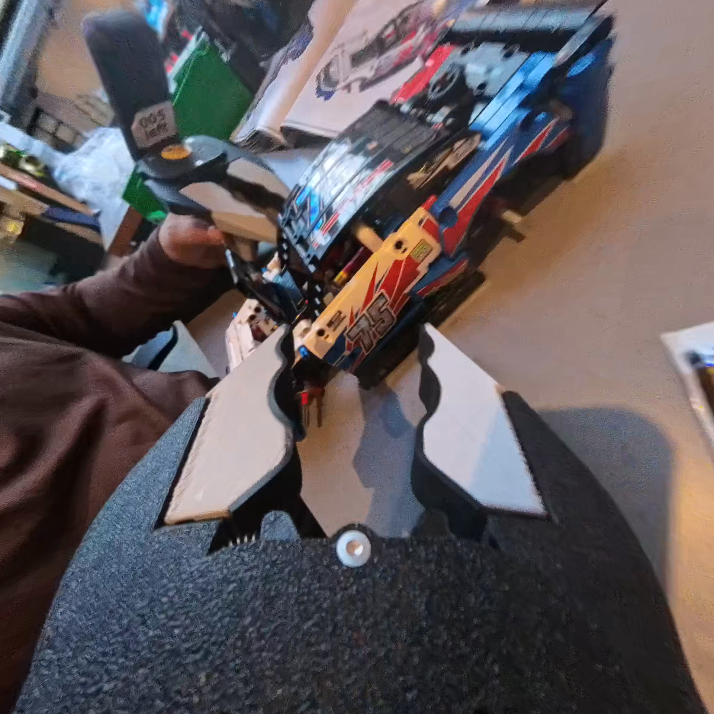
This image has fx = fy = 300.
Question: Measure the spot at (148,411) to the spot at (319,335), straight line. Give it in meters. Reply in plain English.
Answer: The Euclidean distance from the spot at (148,411) to the spot at (319,335) measures 0.241m.

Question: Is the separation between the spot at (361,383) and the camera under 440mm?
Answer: Yes.

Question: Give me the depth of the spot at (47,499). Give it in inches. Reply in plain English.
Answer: In camera coordinates, the spot at (47,499) has a depth of 8.9in.

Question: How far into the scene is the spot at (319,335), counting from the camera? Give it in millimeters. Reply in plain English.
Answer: The distance between the lens and the spot at (319,335) is 163mm.

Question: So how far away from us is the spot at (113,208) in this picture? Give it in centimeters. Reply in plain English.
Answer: Seen from the camera, the spot at (113,208) lies at a depth of 84.6cm.

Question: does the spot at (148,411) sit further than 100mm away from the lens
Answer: Yes.

